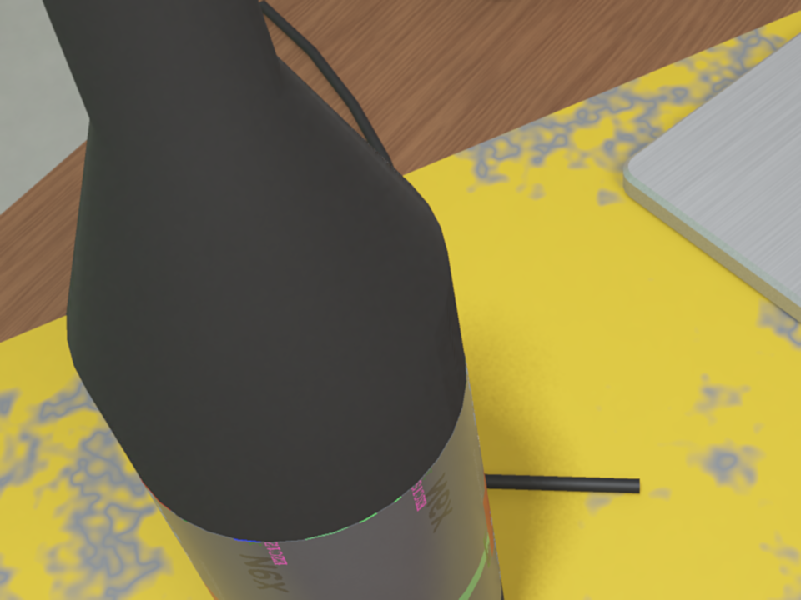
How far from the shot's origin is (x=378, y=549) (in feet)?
0.863

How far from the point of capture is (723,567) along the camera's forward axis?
0.393 metres

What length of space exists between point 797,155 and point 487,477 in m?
0.175

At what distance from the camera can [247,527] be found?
248 mm

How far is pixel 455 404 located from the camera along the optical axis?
0.850 feet

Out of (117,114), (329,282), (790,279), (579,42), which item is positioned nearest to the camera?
(117,114)

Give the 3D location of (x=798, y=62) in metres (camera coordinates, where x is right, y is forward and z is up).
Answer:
(0.159, 0.504, 0.095)

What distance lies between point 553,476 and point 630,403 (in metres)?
0.040

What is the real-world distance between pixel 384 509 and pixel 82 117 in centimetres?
139.5

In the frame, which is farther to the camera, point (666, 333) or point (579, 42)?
point (579, 42)

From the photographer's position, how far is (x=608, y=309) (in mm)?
458

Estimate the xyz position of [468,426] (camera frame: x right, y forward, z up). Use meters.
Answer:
(0.015, 0.275, -0.028)

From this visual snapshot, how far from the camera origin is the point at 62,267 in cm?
50.6

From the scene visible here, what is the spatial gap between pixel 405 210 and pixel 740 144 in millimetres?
284

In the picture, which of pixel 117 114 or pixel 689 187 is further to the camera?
pixel 689 187

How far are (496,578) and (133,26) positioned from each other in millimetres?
210

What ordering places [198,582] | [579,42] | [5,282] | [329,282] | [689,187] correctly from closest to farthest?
[329,282], [198,582], [689,187], [5,282], [579,42]

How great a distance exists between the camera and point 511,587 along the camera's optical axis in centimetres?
39.9

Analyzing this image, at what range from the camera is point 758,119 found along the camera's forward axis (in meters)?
0.488

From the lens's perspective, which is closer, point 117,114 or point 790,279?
point 117,114

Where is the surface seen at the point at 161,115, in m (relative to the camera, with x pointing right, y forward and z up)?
(-0.036, 0.188, 0.028)

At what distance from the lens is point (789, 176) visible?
46.9cm

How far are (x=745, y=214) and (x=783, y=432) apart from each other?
8.6 cm
